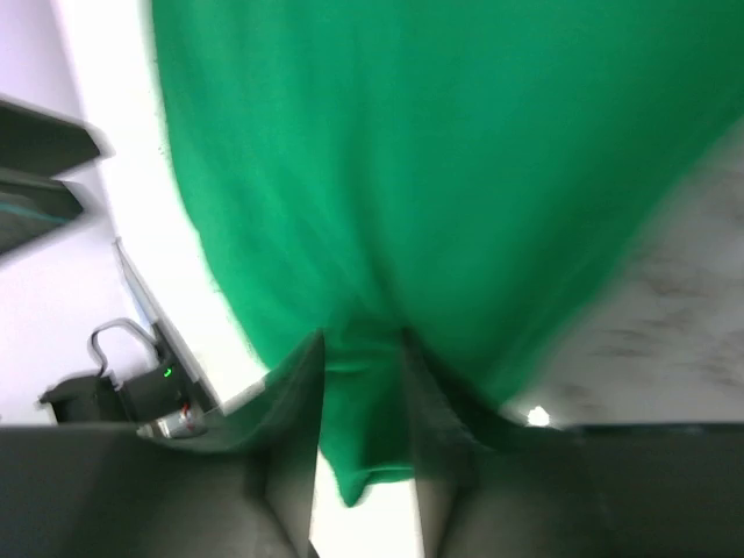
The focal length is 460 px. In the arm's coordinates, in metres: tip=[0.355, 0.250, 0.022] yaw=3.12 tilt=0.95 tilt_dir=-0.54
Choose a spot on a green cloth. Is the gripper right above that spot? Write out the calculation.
Green cloth: at (443, 169)
Spot straight below the gripper: (364, 343)
Offset right in the image ≈ 0.026 m
Offset up in the image ≈ 0.061 m
Image right, in the arm's axes = (cos(yaw), sin(yaw)) = (cos(3.12), sin(3.12)) = (-1.000, 0.022)
Image up, in the arm's axes = (-sin(yaw), cos(yaw)) = (-0.022, -1.000)
Move = offset right × image right + offset up × image up = 0.026 × (-1.000, 0.022) + 0.061 × (-0.022, -1.000) = (-0.027, -0.060) m
New position = tip + move = (0.355, 0.250) + (-0.027, -0.060) = (0.328, 0.190) m
Distance to move = √((-0.027)² + (-0.060)²) = 0.066 m
Lined up (within 0.02 m)? 0.066 ≥ 0.02, so no
